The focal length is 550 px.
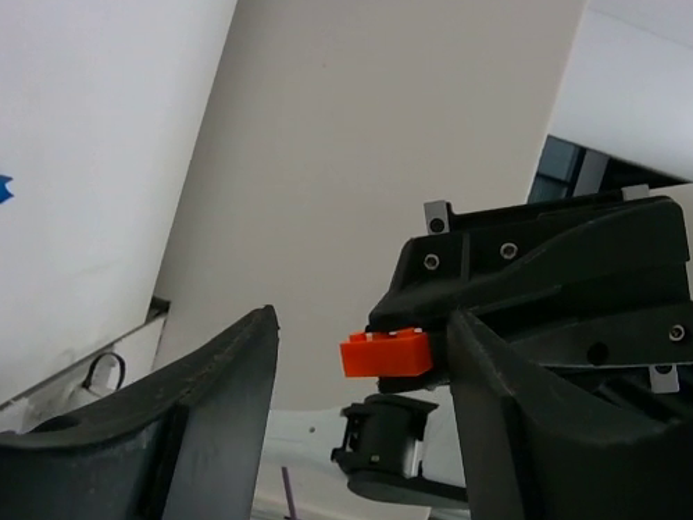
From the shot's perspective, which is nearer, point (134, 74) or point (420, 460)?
point (420, 460)

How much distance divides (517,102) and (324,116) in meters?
0.331

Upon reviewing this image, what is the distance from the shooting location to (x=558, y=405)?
0.251 ft

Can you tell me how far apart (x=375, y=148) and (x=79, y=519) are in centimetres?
89.7

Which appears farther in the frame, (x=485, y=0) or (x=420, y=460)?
(x=485, y=0)

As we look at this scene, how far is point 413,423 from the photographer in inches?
21.57

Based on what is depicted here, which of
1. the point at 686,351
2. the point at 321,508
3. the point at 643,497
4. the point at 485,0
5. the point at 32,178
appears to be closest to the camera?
the point at 643,497

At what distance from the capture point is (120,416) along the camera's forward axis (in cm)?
7.8

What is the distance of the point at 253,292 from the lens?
956 mm

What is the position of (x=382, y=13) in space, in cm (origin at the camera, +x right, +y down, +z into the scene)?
(6.1, -41.5, 90.2)

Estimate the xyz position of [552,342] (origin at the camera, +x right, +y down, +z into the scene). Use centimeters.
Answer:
(6.7, 2.7, 17.4)

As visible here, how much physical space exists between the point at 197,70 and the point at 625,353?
0.722 metres

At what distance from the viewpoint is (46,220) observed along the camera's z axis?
1.644ft

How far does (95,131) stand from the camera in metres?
0.538

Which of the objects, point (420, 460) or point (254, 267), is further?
point (254, 267)

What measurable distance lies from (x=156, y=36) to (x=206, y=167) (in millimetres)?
344

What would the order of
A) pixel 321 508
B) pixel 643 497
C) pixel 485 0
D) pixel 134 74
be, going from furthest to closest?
1. pixel 321 508
2. pixel 485 0
3. pixel 134 74
4. pixel 643 497

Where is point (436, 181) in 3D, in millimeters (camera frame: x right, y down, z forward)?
(156, -136, 928)

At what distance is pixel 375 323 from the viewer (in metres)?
0.150

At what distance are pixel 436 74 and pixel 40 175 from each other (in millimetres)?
648

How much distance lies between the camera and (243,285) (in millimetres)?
955

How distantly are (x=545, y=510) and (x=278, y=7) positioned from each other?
96.7 centimetres

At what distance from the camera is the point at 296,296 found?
3.134 ft
